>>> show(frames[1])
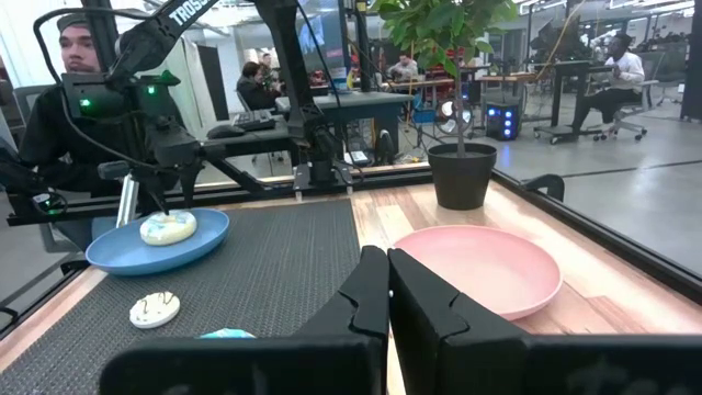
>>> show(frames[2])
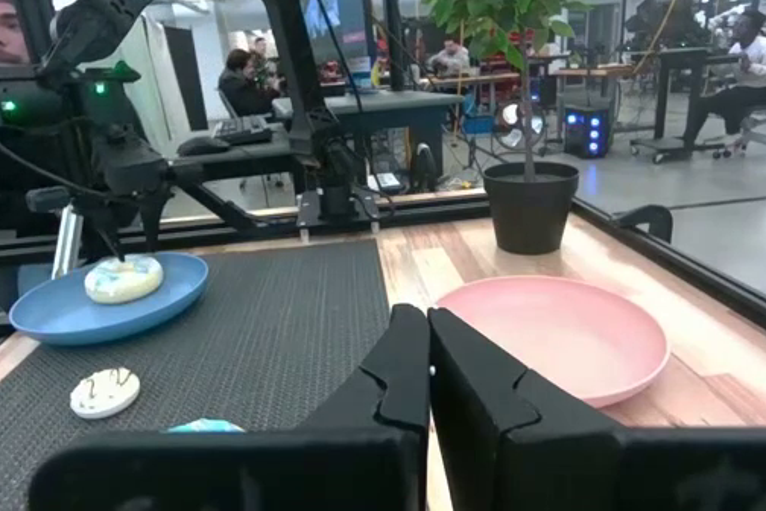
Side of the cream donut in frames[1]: left.
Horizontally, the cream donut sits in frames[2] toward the left.
